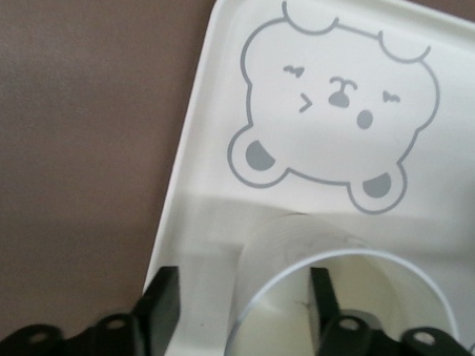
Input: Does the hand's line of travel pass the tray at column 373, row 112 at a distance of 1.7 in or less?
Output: no
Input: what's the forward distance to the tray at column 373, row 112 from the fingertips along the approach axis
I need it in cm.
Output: 4.7
